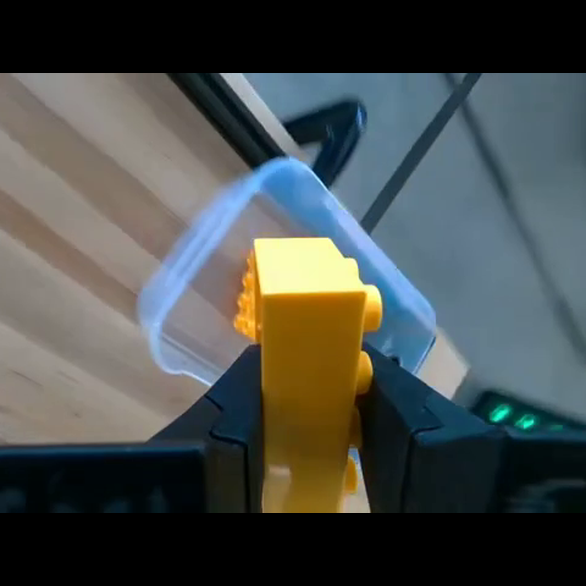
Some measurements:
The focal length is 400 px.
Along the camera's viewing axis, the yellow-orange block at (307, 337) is 7.8 centimeters out.
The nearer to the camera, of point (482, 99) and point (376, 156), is point (376, 156).
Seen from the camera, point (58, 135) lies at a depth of 22.4 centimeters.
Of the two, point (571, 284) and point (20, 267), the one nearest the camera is point (20, 267).
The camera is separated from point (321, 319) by 7.7 centimeters.
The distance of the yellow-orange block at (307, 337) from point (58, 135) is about 22.8 centimeters.
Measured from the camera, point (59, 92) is 22.1 centimeters away.
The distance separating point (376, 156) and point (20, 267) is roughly 136.9 centimeters.
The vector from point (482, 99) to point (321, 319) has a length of 202.6 centimeters.
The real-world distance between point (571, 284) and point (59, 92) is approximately 289.7 centimeters.
